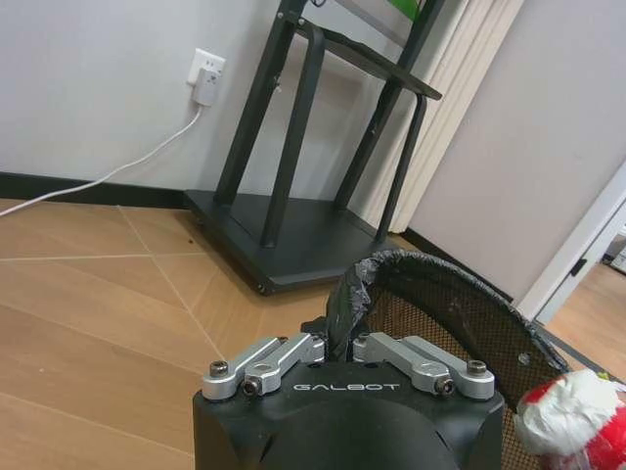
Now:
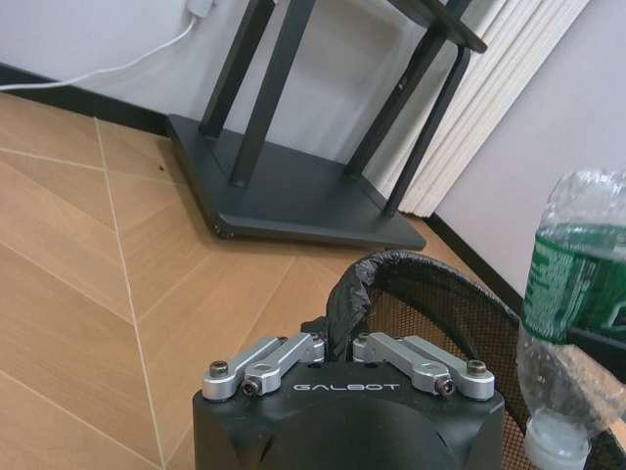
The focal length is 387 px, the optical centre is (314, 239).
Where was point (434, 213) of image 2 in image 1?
[408, 228]
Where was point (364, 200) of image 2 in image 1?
[354, 230]
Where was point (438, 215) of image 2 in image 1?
[412, 229]
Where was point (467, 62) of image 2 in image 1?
[425, 105]
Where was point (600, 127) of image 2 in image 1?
[532, 139]
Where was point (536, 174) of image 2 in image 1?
[489, 183]
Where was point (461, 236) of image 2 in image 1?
[435, 244]
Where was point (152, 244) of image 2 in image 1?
[219, 314]
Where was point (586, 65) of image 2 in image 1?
[511, 89]
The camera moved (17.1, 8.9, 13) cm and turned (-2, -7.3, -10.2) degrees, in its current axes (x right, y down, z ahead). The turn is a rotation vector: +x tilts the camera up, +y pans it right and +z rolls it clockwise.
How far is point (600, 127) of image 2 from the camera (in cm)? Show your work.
In image 1: (532, 139)
Lens distortion: small
With the camera's turn undone = (532, 139) rotated by (2, 7.3, 10.2) degrees = (622, 164)
Shift in y = 164 - 127 = 37 px
Pixels from centre = 164 - 239 = -75 px
Depth = (focal length * move down - pixels from centre * move ahead) / shift = (387 * 8.9 - (-75) * 13) / 37 = (3444.3 - (-975)) / 37 = 4419.3 / 37 = 119.4 cm
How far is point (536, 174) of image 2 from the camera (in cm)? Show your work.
In image 1: (489, 183)
Lens distortion: small
With the camera's turn undone = (489, 183) rotated by (2, 7.3, 10.2) degrees = (562, 204)
Shift in y = 204 - 174 = 30 px
Pixels from centre = 204 - 239 = -35 px
Depth = (focal length * move down - pixels from centre * move ahead) / shift = (387 * 8.9 - (-35) * 13) / 30 = (3444.3 - (-455)) / 30 = 3899.3 / 30 = 130.0 cm
